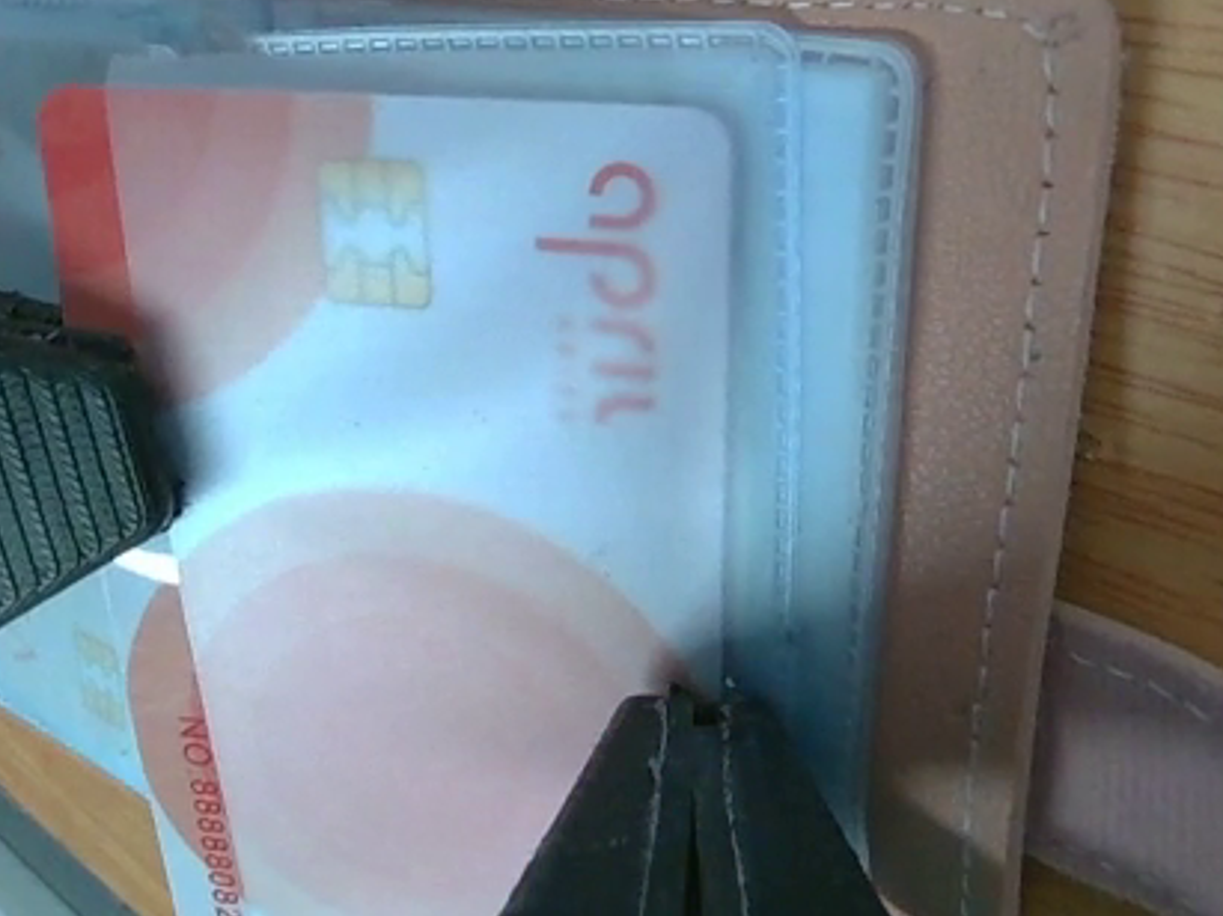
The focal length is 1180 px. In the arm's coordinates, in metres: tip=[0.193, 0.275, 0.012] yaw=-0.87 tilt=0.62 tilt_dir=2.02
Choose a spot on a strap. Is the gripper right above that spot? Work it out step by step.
Strap: pixel (1182, 798)
Where the gripper would land: (740, 716)
Offset right in the picture ≈ 0.036 m
Offset up in the picture ≈ 0.008 m, ignoring height (the point only appears below the landing spot because of the viewpoint)
Picture right, in the arm's axes = (cos(yaw), sin(yaw)) = (cos(-0.87), sin(-0.87)) = (0.645, -0.764)
Picture up, in the arm's axes = (-sin(yaw), cos(yaw)) = (0.764, 0.645)
Move = offset right × picture right + offset up × picture up = 0.036 × (0.645, -0.764) + 0.008 × (0.764, 0.645) = (0.029, -0.022) m
Goal = tip + move = (0.193, 0.275) + (0.029, -0.022) = (0.222, 0.253) m
Length of the move = √(0.029² + (-0.022)²) = 0.036 m
Lined up (within 0.02 m)? 0.036 ≥ 0.02, so no
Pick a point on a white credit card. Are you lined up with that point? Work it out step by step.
White credit card: pixel (435, 319)
Where the gripper would land: (740, 716)
Offset right in the picture ≈ -0.020 m
Offset up in the picture ≈ 0.035 m
Picture right, in the arm's axes = (cos(yaw), sin(yaw)) = (cos(-0.87), sin(-0.87)) = (0.645, -0.764)
Picture up, in the arm's axes = (-sin(yaw), cos(yaw)) = (0.764, 0.645)
Move = offset right × picture right + offset up × picture up = -0.020 × (0.645, -0.764) + 0.035 × (0.764, 0.645) = (0.014, 0.038) m
Goal = tip + move = (0.193, 0.275) + (0.014, 0.038) = (0.207, 0.313) m
Length of the move = √(0.014² + 0.038²) = 0.040 m
Lined up (within 0.02 m)? 0.040 ≥ 0.02, so no
